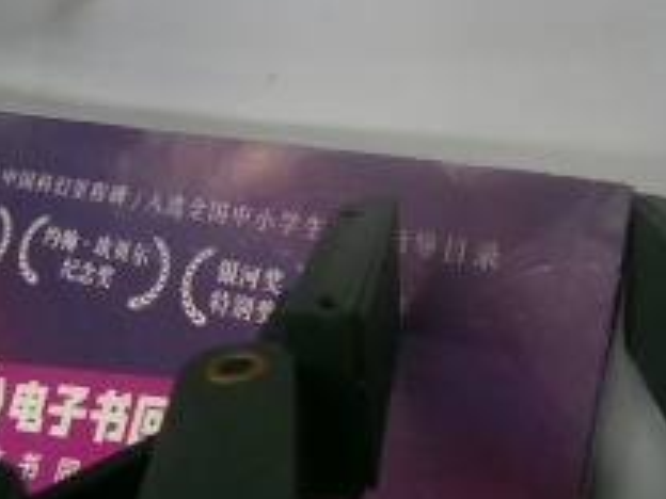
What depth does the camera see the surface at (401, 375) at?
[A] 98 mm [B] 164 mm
A
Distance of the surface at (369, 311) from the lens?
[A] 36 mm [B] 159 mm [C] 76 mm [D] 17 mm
C
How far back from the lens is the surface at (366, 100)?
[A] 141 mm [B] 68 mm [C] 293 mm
A
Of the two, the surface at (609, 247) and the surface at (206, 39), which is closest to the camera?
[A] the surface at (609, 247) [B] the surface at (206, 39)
A
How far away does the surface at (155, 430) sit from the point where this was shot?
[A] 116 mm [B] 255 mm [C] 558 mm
A
